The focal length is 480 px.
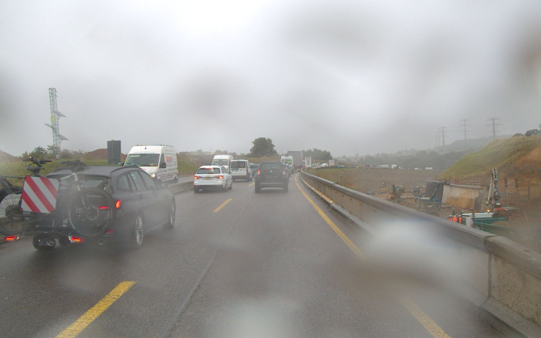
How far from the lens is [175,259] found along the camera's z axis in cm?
774

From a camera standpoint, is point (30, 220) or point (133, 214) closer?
point (30, 220)

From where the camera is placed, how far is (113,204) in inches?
288

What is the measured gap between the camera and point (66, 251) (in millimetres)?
6555

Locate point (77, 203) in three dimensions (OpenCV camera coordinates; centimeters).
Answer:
(-274, 47, 677)

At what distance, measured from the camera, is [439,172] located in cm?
695

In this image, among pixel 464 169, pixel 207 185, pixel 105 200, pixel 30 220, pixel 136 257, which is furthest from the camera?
pixel 207 185

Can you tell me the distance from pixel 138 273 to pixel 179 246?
2004mm

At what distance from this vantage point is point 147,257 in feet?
25.8

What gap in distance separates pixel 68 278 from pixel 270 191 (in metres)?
18.7

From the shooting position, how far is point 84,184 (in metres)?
6.92

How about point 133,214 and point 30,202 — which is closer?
point 30,202

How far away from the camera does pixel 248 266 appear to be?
23.8ft

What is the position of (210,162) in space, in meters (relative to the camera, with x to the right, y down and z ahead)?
(-3.14, -0.34, 25.17)

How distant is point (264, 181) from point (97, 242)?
59.4 ft

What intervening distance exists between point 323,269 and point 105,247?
3215 millimetres

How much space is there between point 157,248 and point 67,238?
2188 millimetres

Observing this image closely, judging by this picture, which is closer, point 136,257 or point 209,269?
point 209,269

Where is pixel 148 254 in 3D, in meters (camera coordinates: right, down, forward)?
(-1.90, 1.27, 7.47)

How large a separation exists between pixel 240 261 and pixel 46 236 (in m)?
2.84

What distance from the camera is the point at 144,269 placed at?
707 cm

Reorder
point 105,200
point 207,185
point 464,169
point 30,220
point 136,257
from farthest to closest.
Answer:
point 207,185 → point 136,257 → point 105,200 → point 30,220 → point 464,169

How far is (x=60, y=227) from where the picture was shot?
21.9ft
